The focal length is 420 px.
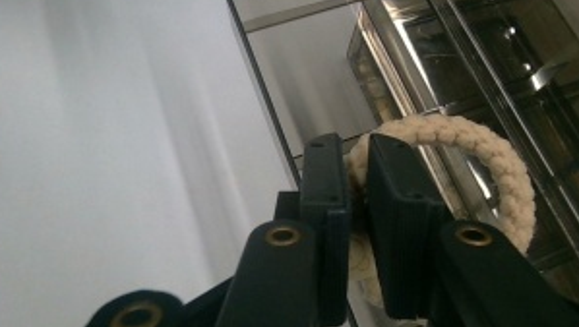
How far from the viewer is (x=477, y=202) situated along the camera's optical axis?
161 mm

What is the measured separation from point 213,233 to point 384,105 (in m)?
0.120

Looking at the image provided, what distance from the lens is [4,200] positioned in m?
0.236

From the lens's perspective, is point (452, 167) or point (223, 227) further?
point (223, 227)

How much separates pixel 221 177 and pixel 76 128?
0.292 ft

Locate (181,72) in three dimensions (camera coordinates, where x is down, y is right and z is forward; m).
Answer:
(-0.057, -0.067, 0.265)

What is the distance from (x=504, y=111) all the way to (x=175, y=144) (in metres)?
0.177

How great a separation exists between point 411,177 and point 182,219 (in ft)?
0.588

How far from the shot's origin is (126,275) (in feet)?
0.740

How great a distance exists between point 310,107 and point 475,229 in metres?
0.199

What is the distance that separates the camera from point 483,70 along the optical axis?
156 mm

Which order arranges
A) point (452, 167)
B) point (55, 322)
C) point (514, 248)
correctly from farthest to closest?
1. point (55, 322)
2. point (452, 167)
3. point (514, 248)

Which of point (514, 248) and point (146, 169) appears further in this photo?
point (146, 169)

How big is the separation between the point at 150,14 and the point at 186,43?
0.034 m

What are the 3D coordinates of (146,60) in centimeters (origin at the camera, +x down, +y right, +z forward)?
(-6.5, -8.9, 26.7)

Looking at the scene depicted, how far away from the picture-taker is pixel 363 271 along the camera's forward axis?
0.092 metres

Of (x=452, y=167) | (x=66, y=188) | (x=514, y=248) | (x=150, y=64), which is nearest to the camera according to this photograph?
(x=514, y=248)

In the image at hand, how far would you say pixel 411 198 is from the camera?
0.237ft

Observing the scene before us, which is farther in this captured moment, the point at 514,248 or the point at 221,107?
the point at 221,107

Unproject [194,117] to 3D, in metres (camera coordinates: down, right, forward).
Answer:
(-0.028, -0.056, 0.256)

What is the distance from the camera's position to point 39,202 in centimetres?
23.6

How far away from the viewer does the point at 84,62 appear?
0.869 ft

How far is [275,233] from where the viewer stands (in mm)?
71
